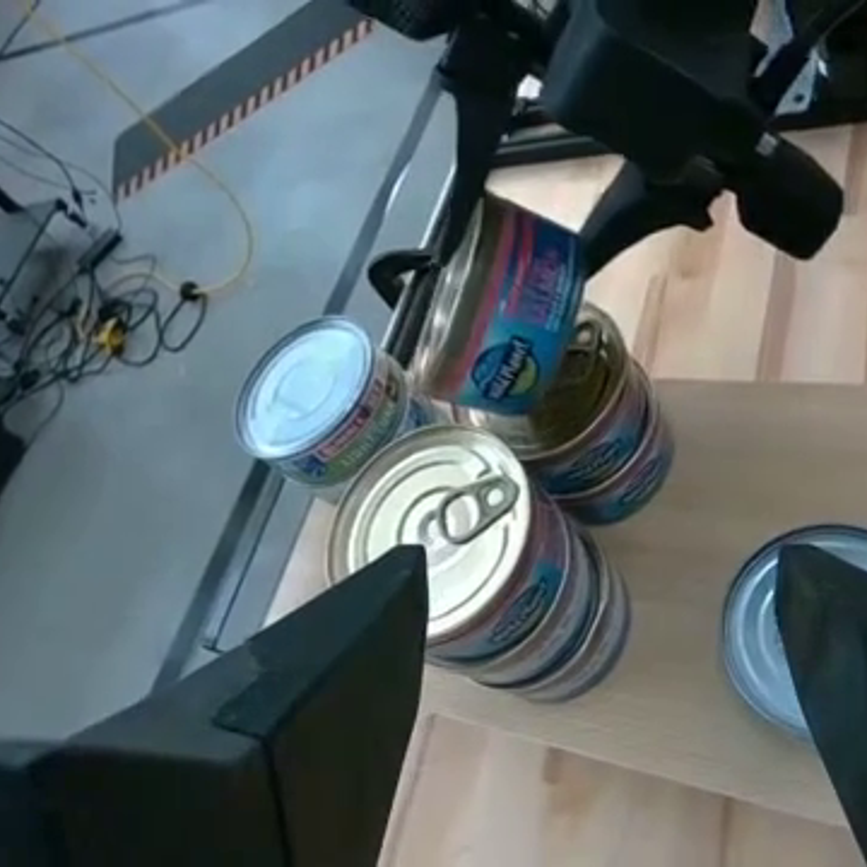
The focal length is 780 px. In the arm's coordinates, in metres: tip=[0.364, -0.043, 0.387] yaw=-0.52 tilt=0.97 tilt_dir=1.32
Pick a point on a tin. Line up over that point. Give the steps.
Tin: at (497, 328)
Where the gripper would land: (793, 805)
Gap right in the picture ≈ -0.064 m
Gap up in the picture ≈ 0.144 m
Picture right, in the arm's axes = (cos(yaw), sin(yaw)) = (cos(-0.52), sin(-0.52)) = (0.868, -0.497)
Picture up, in the arm's axes = (-sin(yaw), cos(yaw)) = (0.497, 0.868)
Move = gap right × picture right + gap up × picture up = -0.064 × (0.868, -0.497) + 0.144 × (0.497, 0.868) = (0.016, 0.157) m
Target = tip + move = (0.364, -0.043) + (0.016, 0.157) = (0.380, 0.114) m
Distance to move = √(0.016² + 0.157²) = 0.158 m
Lined up before moving (within 0.02 m)? 0.158 ≥ 0.02, so no
